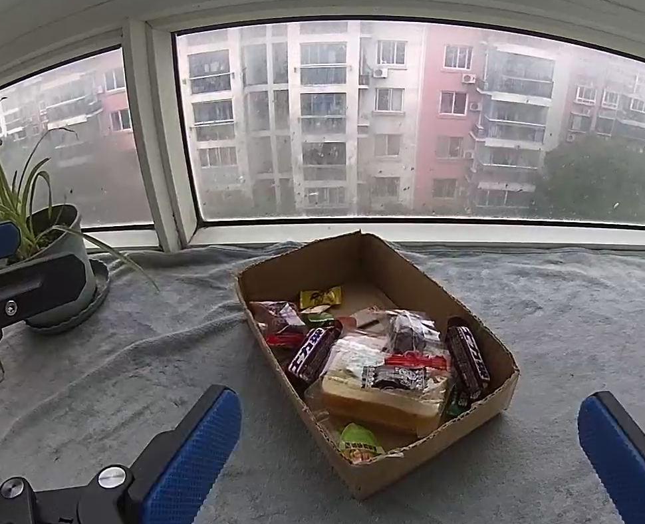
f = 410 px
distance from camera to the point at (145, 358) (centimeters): 41.0
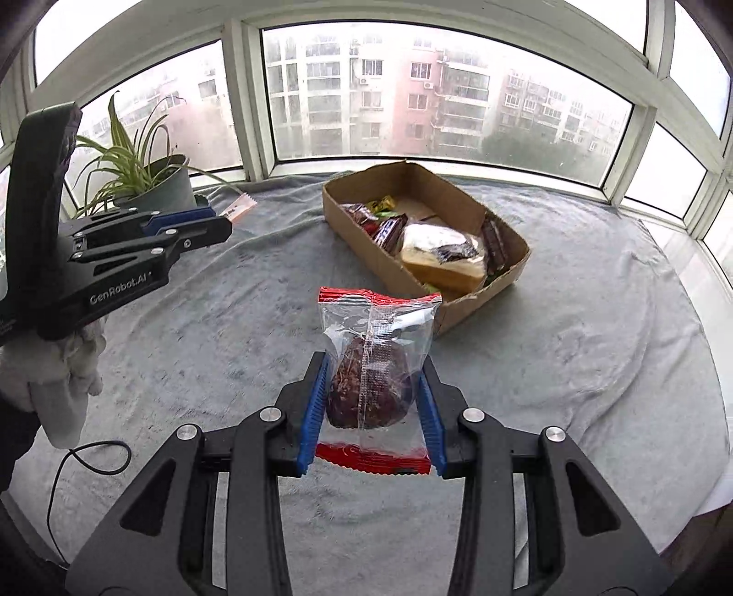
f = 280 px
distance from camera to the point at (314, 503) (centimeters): 18.5
